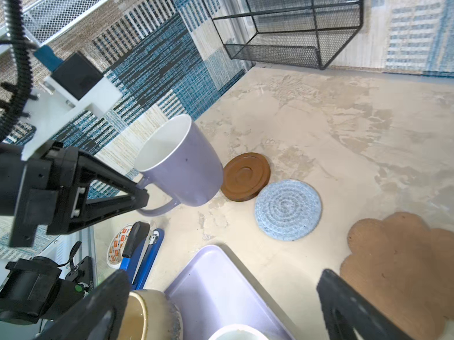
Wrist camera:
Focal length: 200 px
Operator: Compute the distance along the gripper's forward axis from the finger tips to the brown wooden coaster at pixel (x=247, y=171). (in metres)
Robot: About 0.300 m.
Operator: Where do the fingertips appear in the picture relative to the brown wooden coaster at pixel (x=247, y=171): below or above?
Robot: Below.
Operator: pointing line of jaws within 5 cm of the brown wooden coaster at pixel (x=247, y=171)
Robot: No
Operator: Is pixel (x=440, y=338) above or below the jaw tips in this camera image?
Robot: Below.
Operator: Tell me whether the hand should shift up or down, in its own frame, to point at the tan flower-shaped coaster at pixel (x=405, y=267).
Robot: Down.
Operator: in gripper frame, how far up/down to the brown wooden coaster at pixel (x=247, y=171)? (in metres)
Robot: 0.096 m down.
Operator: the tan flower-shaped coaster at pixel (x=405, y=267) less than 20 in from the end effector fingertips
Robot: Yes
